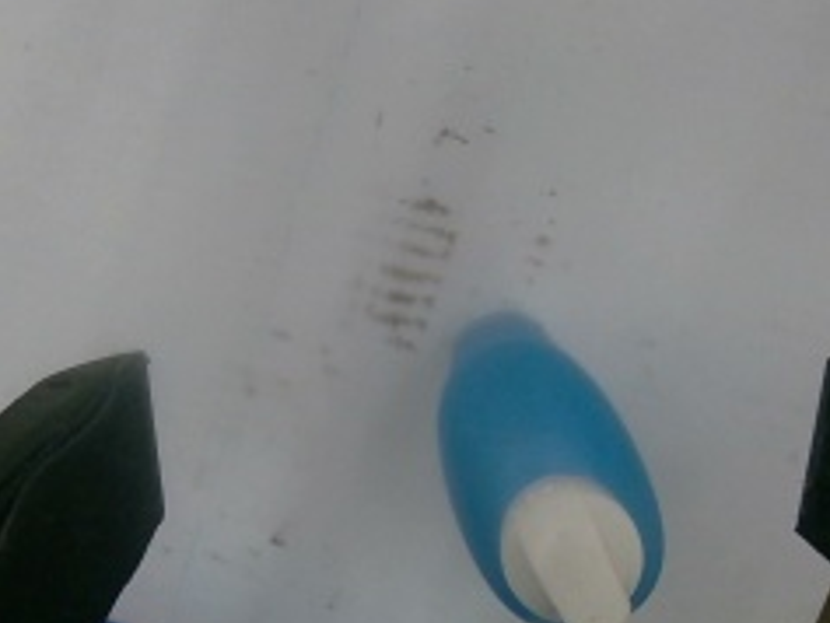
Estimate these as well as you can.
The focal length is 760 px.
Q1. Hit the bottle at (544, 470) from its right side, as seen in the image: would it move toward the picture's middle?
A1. yes

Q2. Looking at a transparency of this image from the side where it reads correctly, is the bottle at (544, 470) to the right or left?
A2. right

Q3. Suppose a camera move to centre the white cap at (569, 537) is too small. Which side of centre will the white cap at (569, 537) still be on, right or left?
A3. right

